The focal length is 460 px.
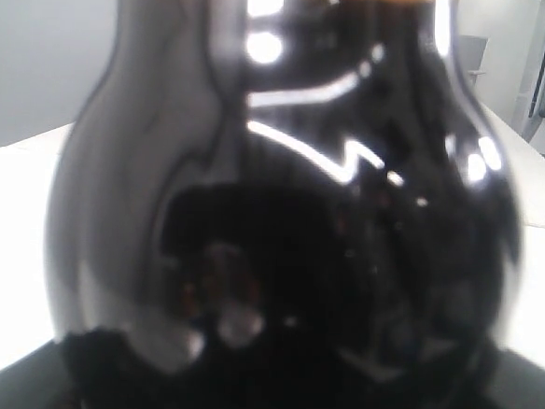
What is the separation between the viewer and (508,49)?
5.995 ft

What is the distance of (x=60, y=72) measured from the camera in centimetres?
105.0

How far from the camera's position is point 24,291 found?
0.972 ft

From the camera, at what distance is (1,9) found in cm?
87.2

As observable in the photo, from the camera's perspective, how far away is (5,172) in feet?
1.57

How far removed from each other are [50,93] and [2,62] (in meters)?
0.14

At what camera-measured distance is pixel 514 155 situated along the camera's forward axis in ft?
2.09

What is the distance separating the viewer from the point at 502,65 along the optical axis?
1.85 m

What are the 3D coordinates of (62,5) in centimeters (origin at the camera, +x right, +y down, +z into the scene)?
(-47.2, -44.9, 101.7)

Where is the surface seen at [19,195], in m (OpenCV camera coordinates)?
(-0.235, -0.008, 0.427)

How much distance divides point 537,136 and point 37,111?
5.498 ft

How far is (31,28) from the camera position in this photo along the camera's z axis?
948mm

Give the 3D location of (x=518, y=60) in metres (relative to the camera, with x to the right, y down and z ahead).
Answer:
(0.985, -0.579, 1.840)

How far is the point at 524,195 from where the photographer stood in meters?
0.50

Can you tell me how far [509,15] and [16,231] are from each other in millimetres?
1963

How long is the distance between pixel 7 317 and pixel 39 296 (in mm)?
23
